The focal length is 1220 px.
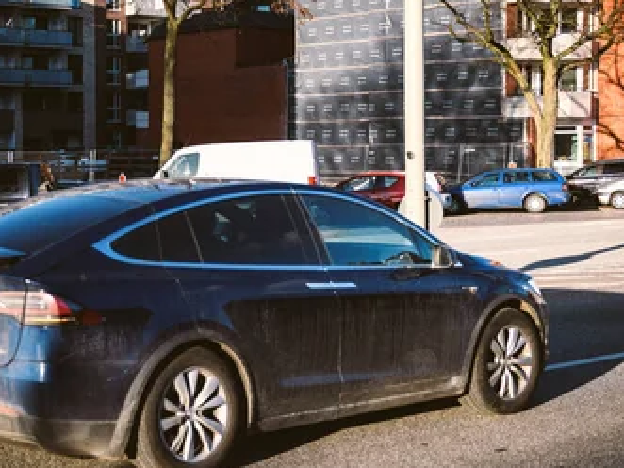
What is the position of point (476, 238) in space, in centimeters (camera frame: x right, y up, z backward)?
(361, -10, -2707)

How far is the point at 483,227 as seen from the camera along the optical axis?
32321 mm

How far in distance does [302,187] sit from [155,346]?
161cm

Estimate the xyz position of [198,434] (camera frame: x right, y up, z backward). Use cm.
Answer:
(-60, -106, -647)

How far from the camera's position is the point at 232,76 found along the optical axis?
75148mm

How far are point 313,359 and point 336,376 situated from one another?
0.72 feet

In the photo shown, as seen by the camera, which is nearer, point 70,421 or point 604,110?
point 70,421

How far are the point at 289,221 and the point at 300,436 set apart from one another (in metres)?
1.44

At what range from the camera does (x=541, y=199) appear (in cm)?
4080

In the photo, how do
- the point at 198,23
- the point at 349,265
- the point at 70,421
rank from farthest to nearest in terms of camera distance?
the point at 198,23 → the point at 349,265 → the point at 70,421

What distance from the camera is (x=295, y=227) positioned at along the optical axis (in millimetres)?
7152

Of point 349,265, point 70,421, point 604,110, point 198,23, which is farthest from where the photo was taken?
point 198,23

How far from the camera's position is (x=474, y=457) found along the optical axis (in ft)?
23.1

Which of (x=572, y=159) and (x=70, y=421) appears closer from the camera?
(x=70, y=421)

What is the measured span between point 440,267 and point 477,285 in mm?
337

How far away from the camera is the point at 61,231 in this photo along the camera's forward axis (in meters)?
6.41

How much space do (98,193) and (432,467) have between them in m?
2.44

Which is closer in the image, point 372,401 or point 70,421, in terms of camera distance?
point 70,421

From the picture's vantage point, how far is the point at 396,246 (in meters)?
7.72

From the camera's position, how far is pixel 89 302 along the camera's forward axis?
606cm

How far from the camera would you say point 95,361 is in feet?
19.8

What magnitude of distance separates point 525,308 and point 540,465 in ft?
5.67

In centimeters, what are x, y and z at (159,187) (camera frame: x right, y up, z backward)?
(-88, 27, -705)
